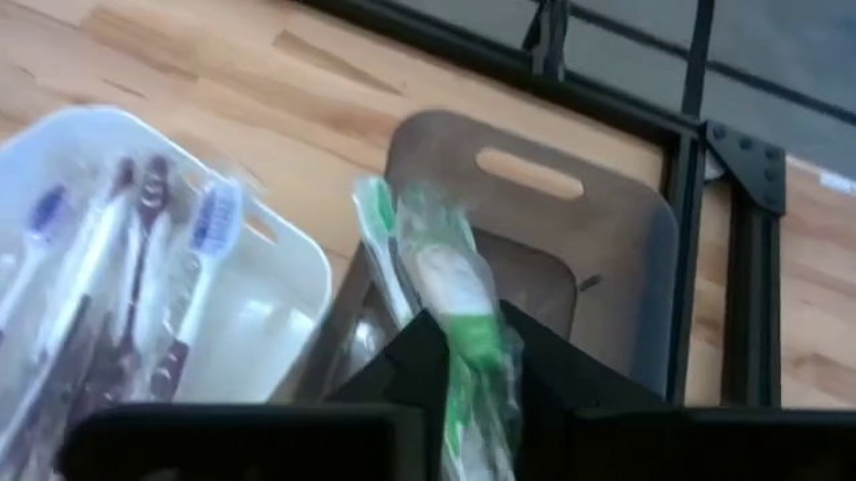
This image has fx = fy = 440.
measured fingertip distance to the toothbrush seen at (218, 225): 10.4 cm
